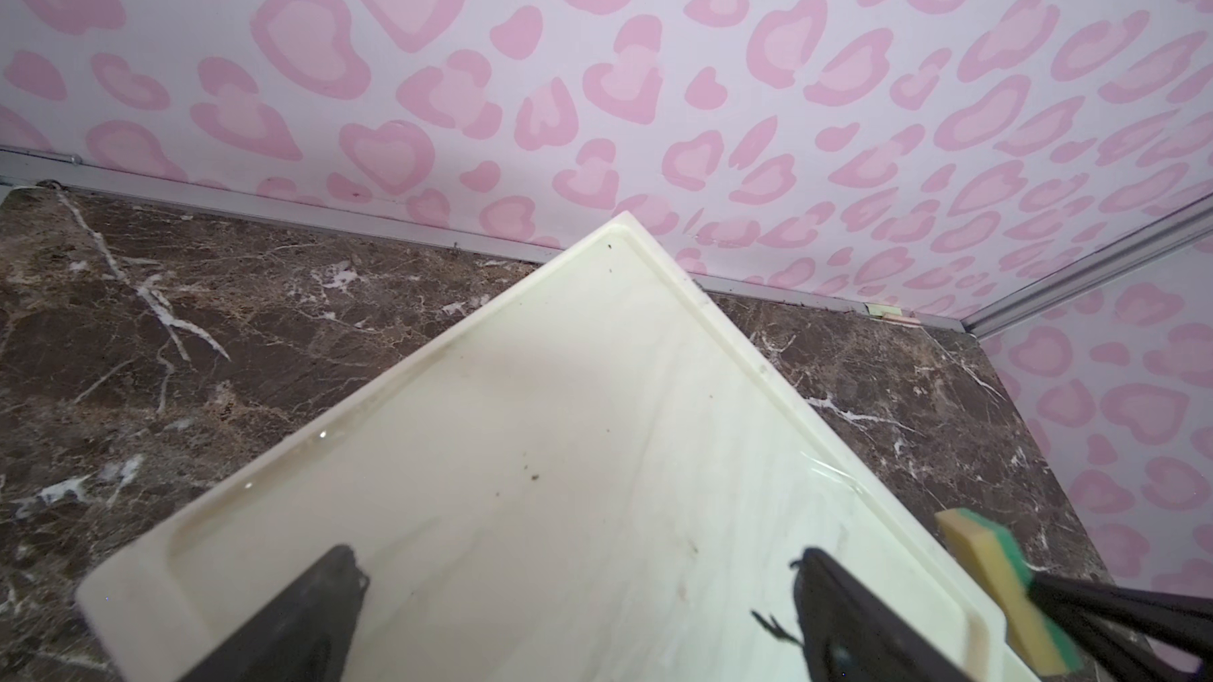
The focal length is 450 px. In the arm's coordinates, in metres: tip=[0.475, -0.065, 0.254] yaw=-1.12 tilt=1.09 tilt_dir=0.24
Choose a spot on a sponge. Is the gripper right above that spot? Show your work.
Sponge: at (982, 544)
Going straight down, the gripper lands at: (546, 578)
Offset right in the image ~ 0.303 m
Offset up in the image ~ 0.031 m
Image right, in the arm's axes = (cos(yaw), sin(yaw)) = (cos(-1.12), sin(-1.12)) = (0.436, -0.900)
Image up, in the arm's axes = (-sin(yaw), cos(yaw)) = (0.900, 0.436)
Move = offset right * image right + offset up * image up = 0.303 * (0.436, -0.900) + 0.031 * (0.900, 0.436) = (0.160, -0.259) m
New position = tip + move = (0.475, -0.065) + (0.160, -0.259) = (0.635, -0.324) m
Distance to move = sqrt(0.160**2 + (-0.259)**2) = 0.304 m
Lined up (within 0.02 m)? 0.304 >= 0.02, so no
